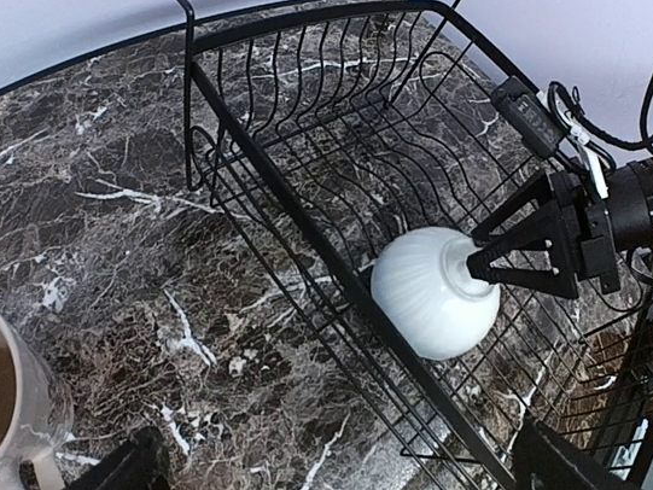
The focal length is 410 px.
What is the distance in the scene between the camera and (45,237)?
29.4 cm

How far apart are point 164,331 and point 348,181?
0.771ft

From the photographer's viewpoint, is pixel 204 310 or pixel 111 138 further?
pixel 111 138

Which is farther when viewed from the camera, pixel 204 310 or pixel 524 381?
pixel 524 381

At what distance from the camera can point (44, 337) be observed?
0.263 meters

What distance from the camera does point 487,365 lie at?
0.380 metres

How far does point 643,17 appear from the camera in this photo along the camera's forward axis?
439 millimetres

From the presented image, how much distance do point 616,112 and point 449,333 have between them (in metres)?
0.552

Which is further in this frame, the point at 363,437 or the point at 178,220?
the point at 178,220

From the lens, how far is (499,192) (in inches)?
19.79

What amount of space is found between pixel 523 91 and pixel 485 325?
0.596 ft

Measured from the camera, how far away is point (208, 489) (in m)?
0.257

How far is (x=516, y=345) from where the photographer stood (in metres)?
0.402

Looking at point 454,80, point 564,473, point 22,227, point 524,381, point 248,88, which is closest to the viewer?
point 564,473

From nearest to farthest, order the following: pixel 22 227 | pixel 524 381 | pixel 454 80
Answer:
pixel 22 227 → pixel 524 381 → pixel 454 80

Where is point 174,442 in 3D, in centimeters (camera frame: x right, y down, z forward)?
(-11.1, 14.4, 26.5)

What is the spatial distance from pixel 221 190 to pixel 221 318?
121 mm

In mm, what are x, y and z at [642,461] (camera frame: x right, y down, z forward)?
(225, 158, 207)

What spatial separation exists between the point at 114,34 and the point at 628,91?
76.5 centimetres

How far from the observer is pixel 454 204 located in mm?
464

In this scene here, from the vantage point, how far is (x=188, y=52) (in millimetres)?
227

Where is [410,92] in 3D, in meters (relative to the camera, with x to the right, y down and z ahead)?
(0.116, -0.210, 0.537)

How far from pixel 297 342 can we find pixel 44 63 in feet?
1.390
